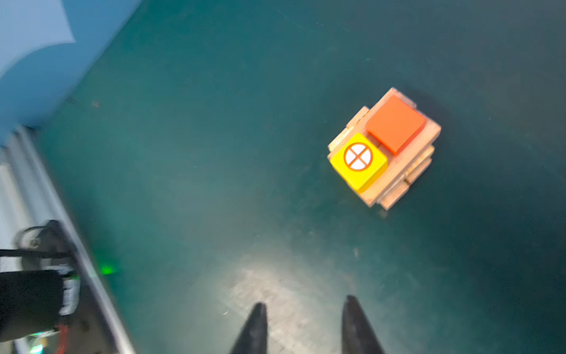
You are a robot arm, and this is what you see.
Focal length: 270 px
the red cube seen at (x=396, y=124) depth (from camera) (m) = 0.188
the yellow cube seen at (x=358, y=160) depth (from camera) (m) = 0.186
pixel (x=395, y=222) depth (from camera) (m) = 0.227
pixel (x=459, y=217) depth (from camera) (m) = 0.210
